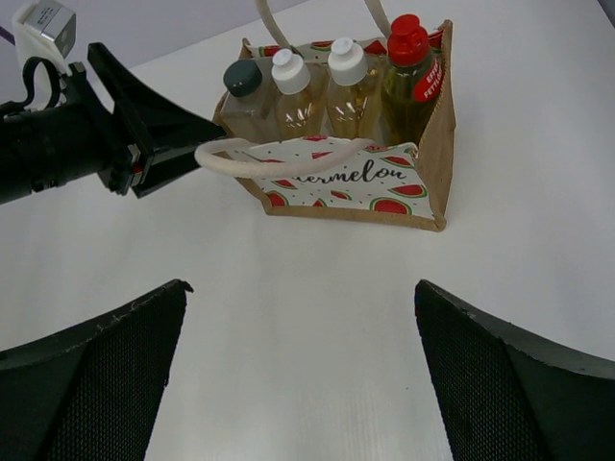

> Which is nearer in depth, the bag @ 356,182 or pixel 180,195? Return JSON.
{"estimate": "bag @ 356,182"}
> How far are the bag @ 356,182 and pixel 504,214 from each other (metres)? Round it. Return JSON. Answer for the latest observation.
{"estimate_m": 0.16}
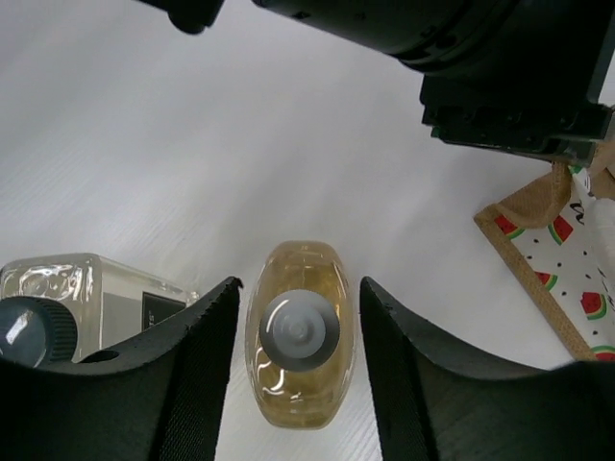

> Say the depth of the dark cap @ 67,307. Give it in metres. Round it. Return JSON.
{"estimate_m": 0.15}
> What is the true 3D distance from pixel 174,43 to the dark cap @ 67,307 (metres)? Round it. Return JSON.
{"estimate_m": 0.32}
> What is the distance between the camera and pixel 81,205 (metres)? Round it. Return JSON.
{"estimate_m": 0.34}
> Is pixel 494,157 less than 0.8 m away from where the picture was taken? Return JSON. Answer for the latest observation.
{"estimate": true}
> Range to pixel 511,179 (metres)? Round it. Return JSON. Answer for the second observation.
{"estimate_m": 0.34}
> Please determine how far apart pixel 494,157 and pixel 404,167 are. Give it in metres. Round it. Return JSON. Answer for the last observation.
{"estimate_m": 0.08}
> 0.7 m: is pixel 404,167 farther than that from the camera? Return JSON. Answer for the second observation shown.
{"estimate": false}
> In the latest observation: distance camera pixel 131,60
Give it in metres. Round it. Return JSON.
{"estimate_m": 0.37}
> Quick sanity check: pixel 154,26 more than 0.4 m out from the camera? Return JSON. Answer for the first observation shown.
{"estimate": true}
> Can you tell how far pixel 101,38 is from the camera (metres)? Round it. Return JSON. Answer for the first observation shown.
{"estimate_m": 0.68}
